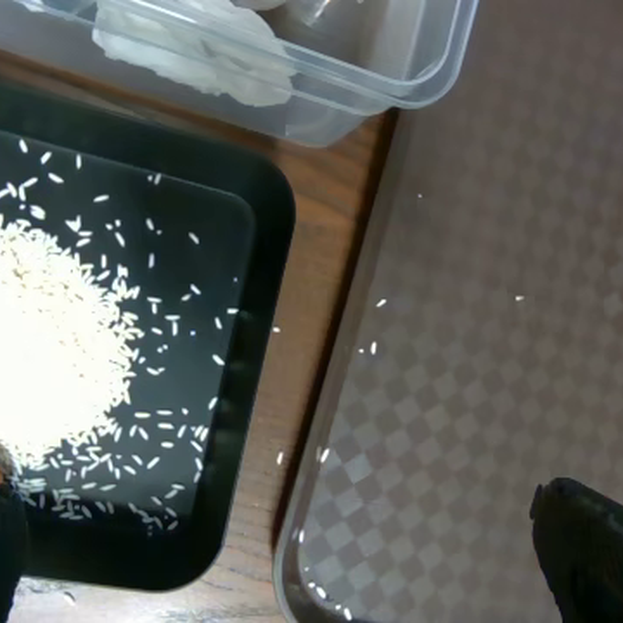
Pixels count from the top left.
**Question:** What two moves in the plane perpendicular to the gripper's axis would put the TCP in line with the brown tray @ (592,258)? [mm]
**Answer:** Right by 180 mm and down by 40 mm

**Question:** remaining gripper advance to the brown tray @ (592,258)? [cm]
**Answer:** 23.0 cm

